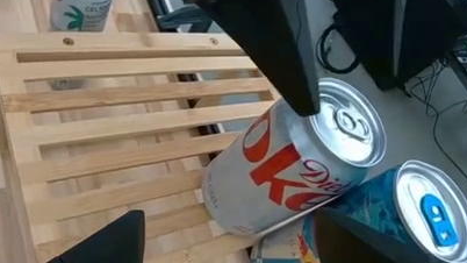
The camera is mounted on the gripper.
Starting your eye at the silver-and-red can at [299, 157] in the image and moving it to the blue-topped can at [409, 203], does your gaze move left or right?

right

Starting above the blue-topped can at [409, 203], does the gripper need to move right in the image to reach the silver-and-red can at [299, 157]?

no

Sweeping upward from the bottom border of the picture, would the blue-topped can at [409, 203] be reached before the silver-and-red can at [299, 157]?

yes

